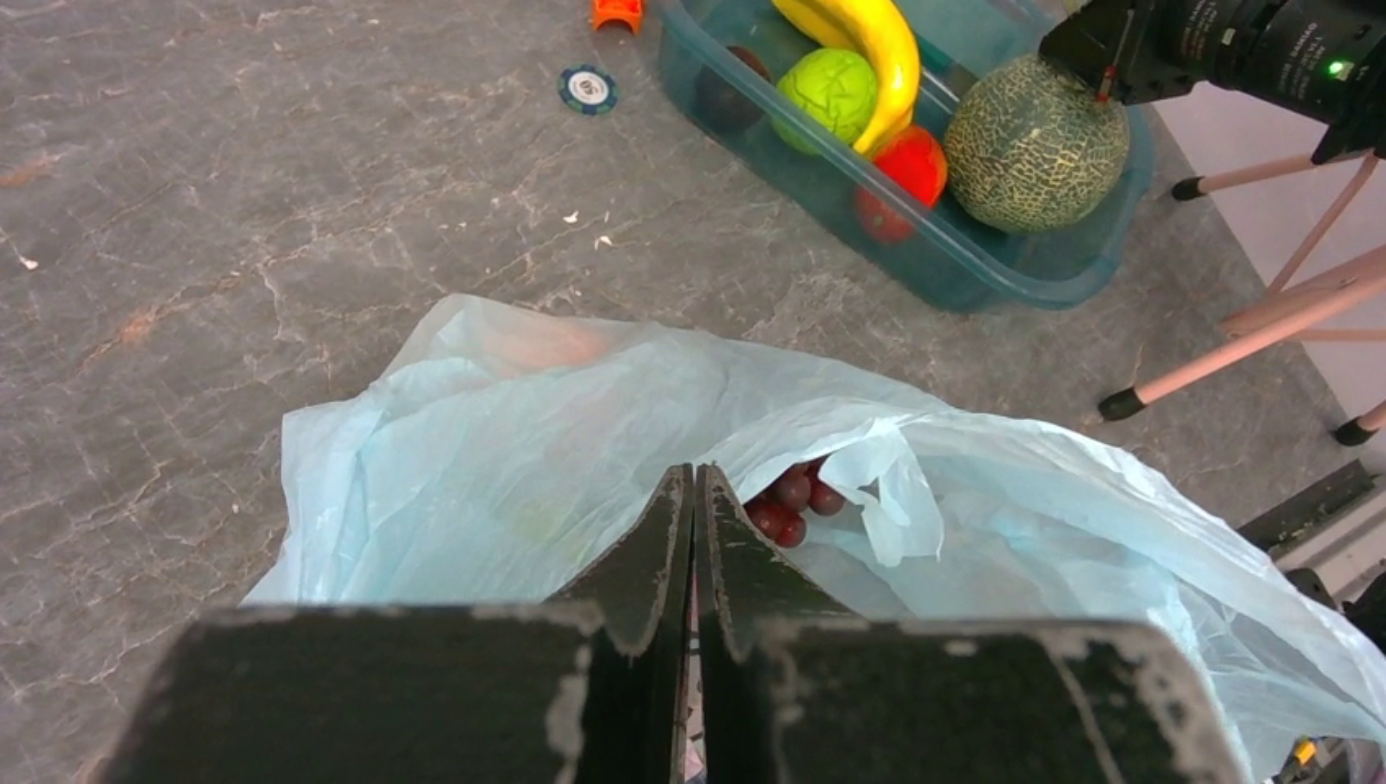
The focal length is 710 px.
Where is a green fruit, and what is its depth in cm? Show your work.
Location: (1037, 142)
Endpoints: (959, 108), (1104, 196)
Span in pixels = sqrt((1104 - 959)^2 + (196 - 108)^2) = 170 px
Real span ≈ 11.2 cm
Depth = focal length * real span / span in pixels = 710 * 11.2 / 170 = 46.8 cm
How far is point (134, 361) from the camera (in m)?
0.338
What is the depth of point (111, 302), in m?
0.343
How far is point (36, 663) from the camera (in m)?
0.290
